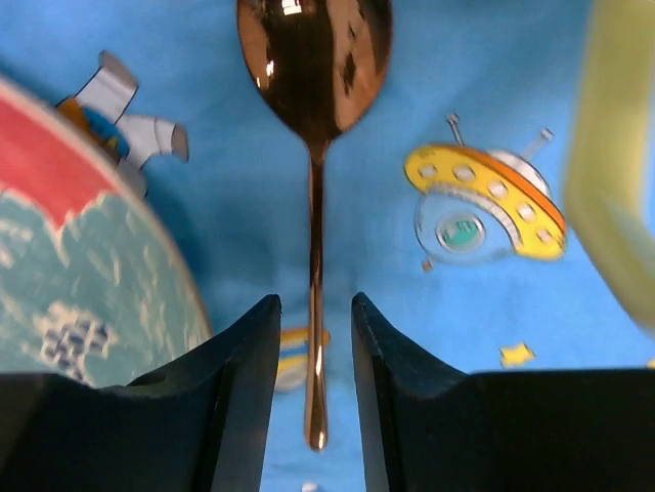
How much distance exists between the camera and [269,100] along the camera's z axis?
11.6 centimetres

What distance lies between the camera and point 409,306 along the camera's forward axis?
157mm

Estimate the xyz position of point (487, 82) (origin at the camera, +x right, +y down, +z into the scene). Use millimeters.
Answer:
(45, -48, 115)

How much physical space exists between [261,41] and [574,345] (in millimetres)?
163

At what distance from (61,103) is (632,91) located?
16.7 centimetres

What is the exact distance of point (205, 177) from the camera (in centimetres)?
13.3

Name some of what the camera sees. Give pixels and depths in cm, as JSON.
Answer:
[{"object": "copper-toned spoon", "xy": [315, 62], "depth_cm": 10.9}]

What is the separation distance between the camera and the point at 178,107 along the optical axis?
0.122 metres

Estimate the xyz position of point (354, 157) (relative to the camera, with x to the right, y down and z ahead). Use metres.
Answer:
(0.008, -0.029, 0.128)

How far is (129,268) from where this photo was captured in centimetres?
14.1

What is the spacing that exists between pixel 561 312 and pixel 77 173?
6.95 inches

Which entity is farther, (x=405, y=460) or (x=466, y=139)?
(x=466, y=139)

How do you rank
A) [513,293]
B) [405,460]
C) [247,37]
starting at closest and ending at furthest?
[405,460]
[247,37]
[513,293]

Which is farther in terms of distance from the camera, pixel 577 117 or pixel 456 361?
pixel 456 361

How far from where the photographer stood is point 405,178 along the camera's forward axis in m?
0.131

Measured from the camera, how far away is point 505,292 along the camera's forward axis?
15.2cm

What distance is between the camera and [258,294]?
157 millimetres

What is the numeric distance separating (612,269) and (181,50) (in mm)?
159
